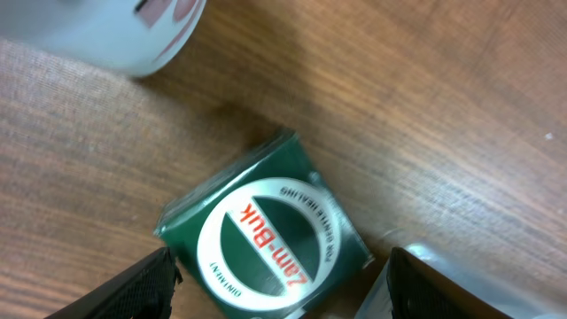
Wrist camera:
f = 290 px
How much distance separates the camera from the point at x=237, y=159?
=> 5.1 inches
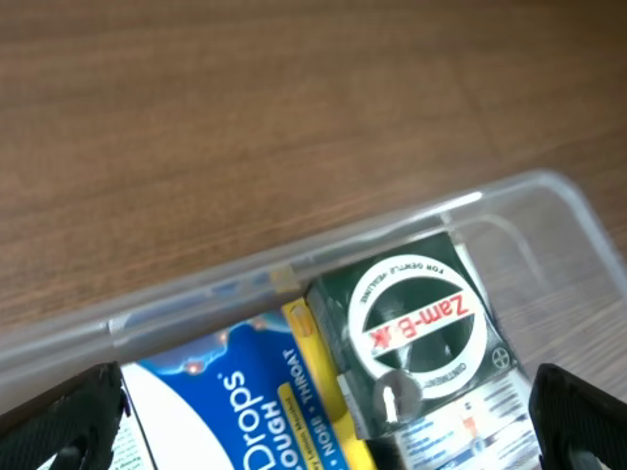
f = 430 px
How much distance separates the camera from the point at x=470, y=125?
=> 12.1 inches
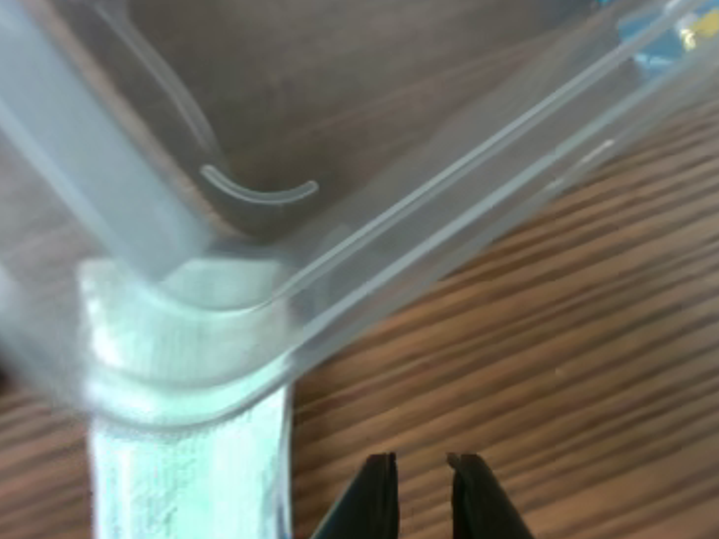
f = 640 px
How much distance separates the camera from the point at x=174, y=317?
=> 7.5 inches
